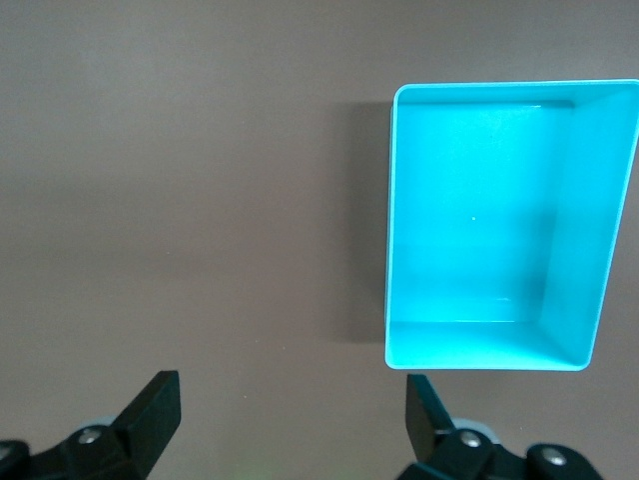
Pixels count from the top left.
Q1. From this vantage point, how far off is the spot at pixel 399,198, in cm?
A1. 50.4 cm.

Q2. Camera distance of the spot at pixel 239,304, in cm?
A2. 56.1 cm.

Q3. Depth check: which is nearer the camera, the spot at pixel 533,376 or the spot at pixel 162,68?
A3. The spot at pixel 162,68.

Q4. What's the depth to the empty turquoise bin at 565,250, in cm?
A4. 48.2 cm.

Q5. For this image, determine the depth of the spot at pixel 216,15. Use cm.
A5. 45.6 cm.

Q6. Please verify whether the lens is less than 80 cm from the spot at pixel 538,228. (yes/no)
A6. Yes.

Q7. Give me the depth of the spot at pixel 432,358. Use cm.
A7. 46.9 cm.

